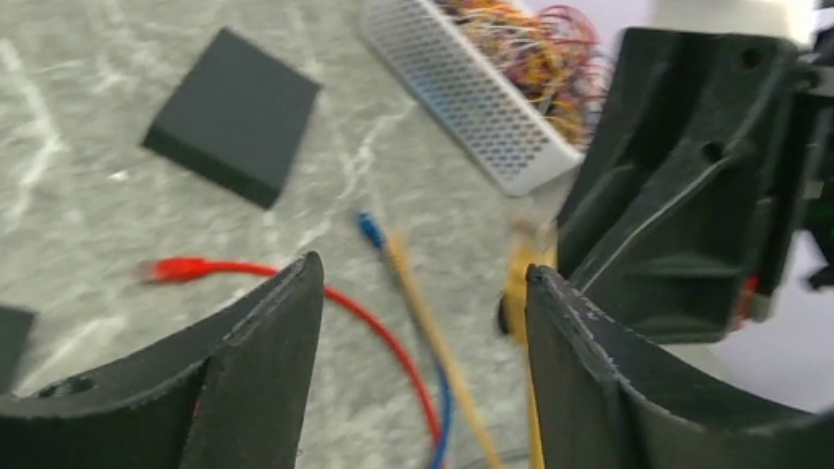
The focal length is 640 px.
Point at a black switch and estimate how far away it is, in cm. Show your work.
Location: (233, 122)
Opposite edges: (180, 85), (298, 146)
Size in the image = √((298 − 180)² + (146 − 85)²) = 133 px
Real size ≈ 9.5 cm
Distance from the camera = focal length × real size ÷ size in the image = 640 × 9.5 ÷ 133 = 45.7 cm
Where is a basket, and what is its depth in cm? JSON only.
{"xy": [448, 75], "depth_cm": 67.6}
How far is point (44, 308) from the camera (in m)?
0.325
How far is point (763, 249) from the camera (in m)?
0.218
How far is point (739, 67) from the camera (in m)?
0.199
